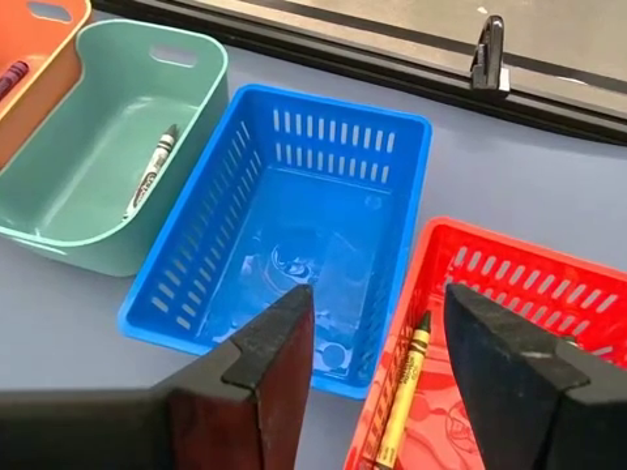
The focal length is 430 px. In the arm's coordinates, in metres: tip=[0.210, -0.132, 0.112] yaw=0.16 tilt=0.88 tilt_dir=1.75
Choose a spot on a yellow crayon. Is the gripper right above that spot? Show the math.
Yellow crayon: pixel (395, 424)
Spot straight below the gripper: (375, 365)
Error right in the image: about 0.010 m
Error up in the image: about -0.017 m
Image right, in the arm's axes = (cos(yaw), sin(yaw)) = (cos(0.16), sin(0.16)) = (0.987, 0.159)
Image up, in the arm's axes = (-sin(yaw), cos(yaw)) = (-0.159, 0.987)
Move = error right * image right + error up * image up = 0.010 * (0.987, 0.159) + (-0.017) * (-0.159, 0.987) = (0.013, -0.015) m
New position = tip + move = (0.210, -0.132) + (0.013, -0.015) = (0.223, -0.147) m
Distance to move = sqrt(0.013^2 + (-0.015)^2) = 0.01985 m
Lined up (within 0.02 m)? 0.01985 < 0.02, so yes
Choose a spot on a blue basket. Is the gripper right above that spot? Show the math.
Blue basket: pixel (294, 214)
Spot straight below the gripper: (375, 365)
Error right in the image: about -0.045 m
Error up in the image: about 0.104 m
Image right, in the arm's axes = (cos(yaw), sin(yaw)) = (cos(0.16), sin(0.16)) = (0.987, 0.159)
Image up, in the arm's axes = (-sin(yaw), cos(yaw)) = (-0.159, 0.987)
Move = error right * image right + error up * image up = -0.045 * (0.987, 0.159) + 0.104 * (-0.159, 0.987) = (-0.061, 0.095) m
New position = tip + move = (0.210, -0.132) + (-0.061, 0.095) = (0.149, -0.037) m
Distance to move = sqrt((-0.061)^2 + 0.095^2) = 0.113 m
Lined up (within 0.02 m)? 0.113 >= 0.02, so no
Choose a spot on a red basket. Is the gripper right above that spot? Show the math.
Red basket: pixel (589, 302)
Spot straight below the gripper: (375, 365)
Error right in the image: about 0.105 m
Error up in the image: about 0.035 m
Image right, in the arm's axes = (cos(yaw), sin(yaw)) = (cos(0.16), sin(0.16)) = (0.987, 0.159)
Image up, in the arm's axes = (-sin(yaw), cos(yaw)) = (-0.159, 0.987)
Move = error right * image right + error up * image up = 0.105 * (0.987, 0.159) + 0.035 * (-0.159, 0.987) = (0.098, 0.051) m
New position = tip + move = (0.210, -0.132) + (0.098, 0.051) = (0.308, -0.081) m
Distance to move = sqrt(0.098^2 + 0.051^2) = 0.110 m
Lined up (within 0.02 m)? 0.110 >= 0.02, so no
